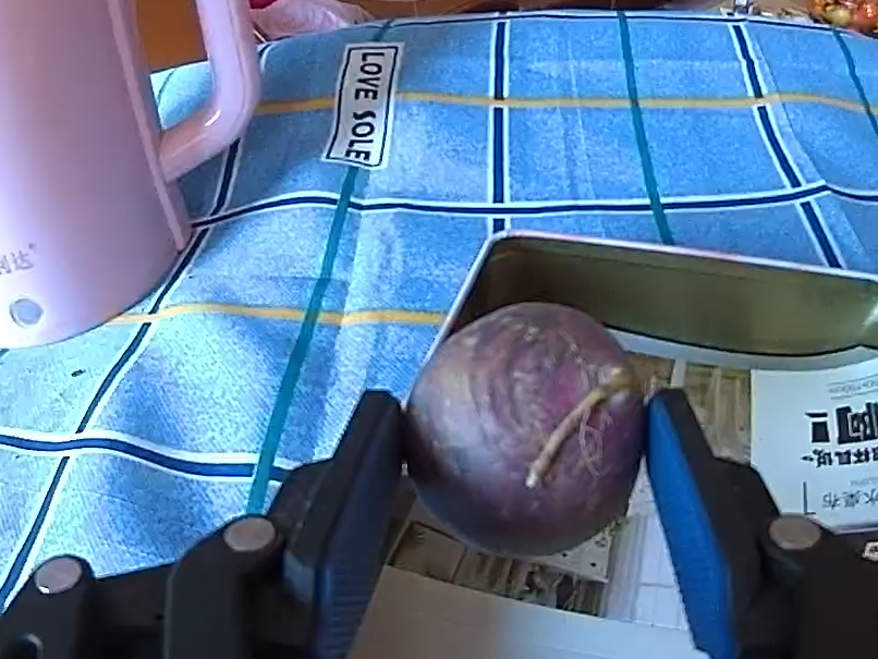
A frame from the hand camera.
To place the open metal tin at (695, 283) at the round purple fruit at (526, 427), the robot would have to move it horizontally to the left in the image.
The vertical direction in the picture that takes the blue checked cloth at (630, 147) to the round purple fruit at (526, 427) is down.
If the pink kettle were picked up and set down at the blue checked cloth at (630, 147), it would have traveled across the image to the right.
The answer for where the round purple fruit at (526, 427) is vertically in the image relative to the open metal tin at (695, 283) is down.
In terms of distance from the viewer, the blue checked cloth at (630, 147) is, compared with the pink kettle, farther.
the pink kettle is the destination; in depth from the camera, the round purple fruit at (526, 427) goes farther
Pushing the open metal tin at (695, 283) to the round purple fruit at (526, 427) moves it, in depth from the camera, closer
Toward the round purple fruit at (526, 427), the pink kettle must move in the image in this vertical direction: down.
